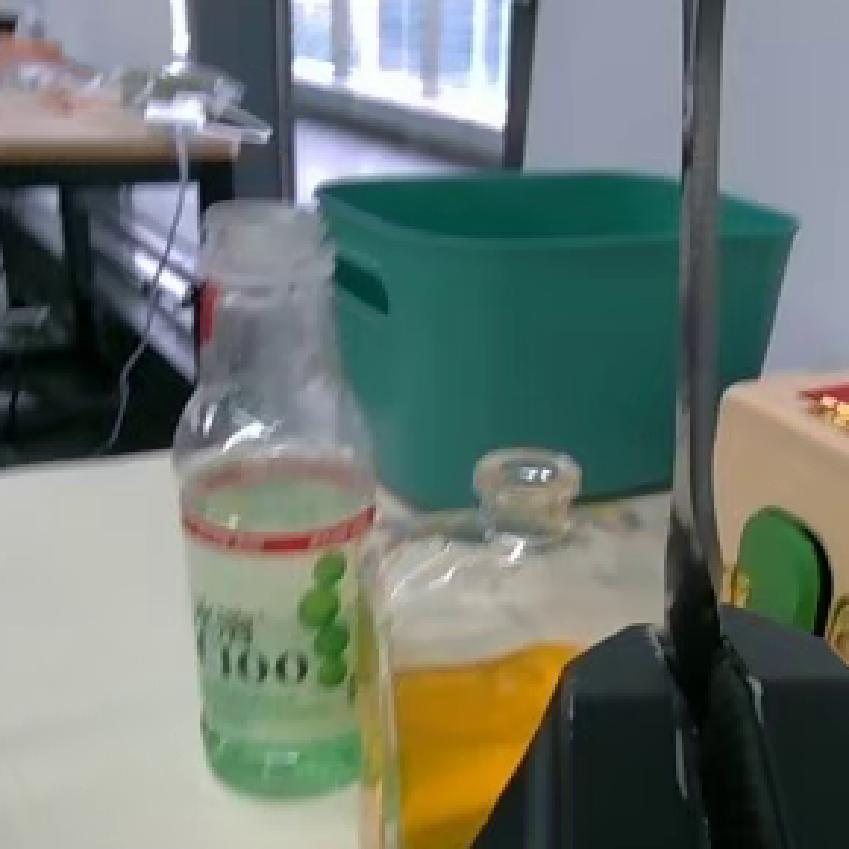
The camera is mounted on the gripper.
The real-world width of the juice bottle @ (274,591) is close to 6.3 cm.
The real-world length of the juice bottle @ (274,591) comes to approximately 19.9 cm.
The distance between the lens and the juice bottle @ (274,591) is 36.9 cm.
